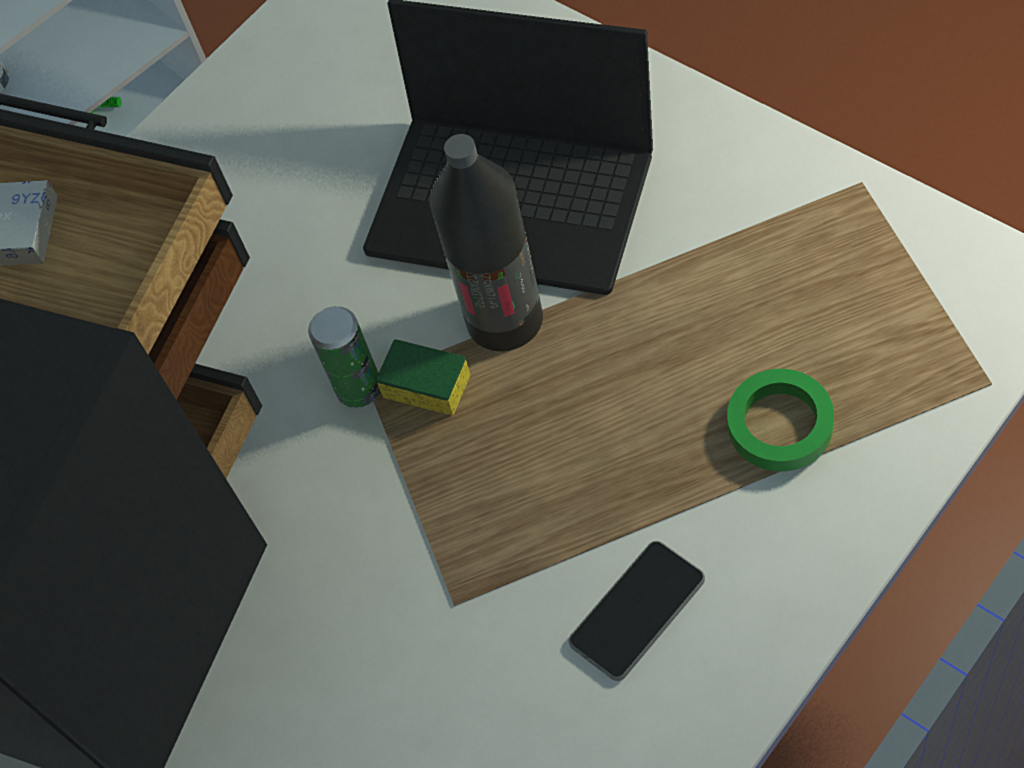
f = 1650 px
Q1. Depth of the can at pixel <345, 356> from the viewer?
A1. approx. 5.7 feet

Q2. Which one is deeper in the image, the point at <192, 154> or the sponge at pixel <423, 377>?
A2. the sponge at pixel <423, 377>

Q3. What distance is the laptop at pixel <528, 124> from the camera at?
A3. approx. 6.4 feet

